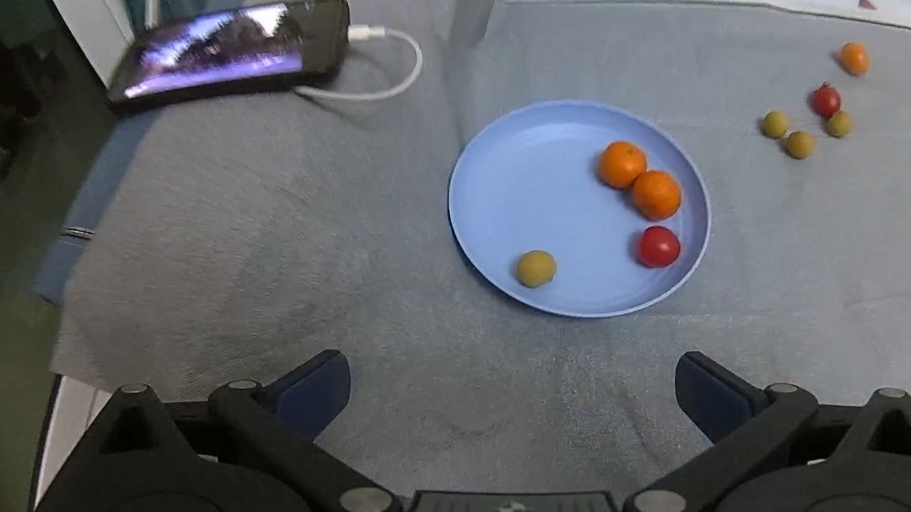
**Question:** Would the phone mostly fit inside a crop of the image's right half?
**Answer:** no

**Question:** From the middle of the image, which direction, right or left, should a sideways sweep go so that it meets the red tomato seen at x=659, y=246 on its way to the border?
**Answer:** right

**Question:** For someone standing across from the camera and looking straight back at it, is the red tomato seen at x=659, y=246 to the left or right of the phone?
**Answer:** left

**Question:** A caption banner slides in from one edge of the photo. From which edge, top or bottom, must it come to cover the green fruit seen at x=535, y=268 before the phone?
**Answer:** bottom

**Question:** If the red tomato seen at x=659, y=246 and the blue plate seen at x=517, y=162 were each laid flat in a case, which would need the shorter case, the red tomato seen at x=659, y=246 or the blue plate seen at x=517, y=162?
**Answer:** the red tomato

